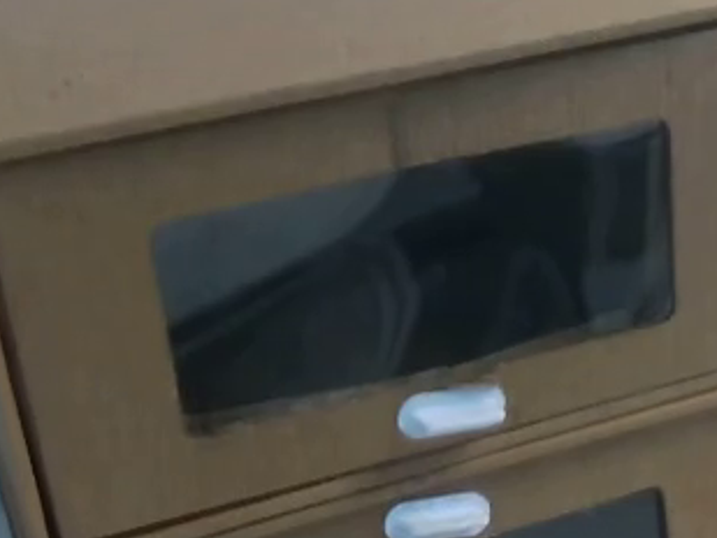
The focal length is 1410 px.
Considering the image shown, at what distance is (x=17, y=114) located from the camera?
41.4 cm

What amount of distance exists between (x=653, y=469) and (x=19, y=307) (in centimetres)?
23.3

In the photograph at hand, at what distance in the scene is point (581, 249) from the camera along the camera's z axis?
1.529ft

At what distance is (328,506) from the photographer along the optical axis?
45.6cm

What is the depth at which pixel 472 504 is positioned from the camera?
476mm

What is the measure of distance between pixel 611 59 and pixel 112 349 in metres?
0.18

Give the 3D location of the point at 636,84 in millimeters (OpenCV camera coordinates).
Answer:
(88, -58, 450)

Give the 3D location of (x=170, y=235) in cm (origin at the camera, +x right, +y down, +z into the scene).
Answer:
(-5.4, -1.0, 41.1)

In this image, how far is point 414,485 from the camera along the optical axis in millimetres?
467

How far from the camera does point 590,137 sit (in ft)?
1.49

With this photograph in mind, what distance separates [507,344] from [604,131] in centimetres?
7.6

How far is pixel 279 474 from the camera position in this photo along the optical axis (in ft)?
1.47

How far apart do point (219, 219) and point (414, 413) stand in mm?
93

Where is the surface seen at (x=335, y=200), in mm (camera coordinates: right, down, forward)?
(-7, -21, 430)

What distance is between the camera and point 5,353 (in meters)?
0.40

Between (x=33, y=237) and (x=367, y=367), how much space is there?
115 mm

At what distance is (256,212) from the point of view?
0.42 metres

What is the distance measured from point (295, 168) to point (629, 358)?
0.471 ft
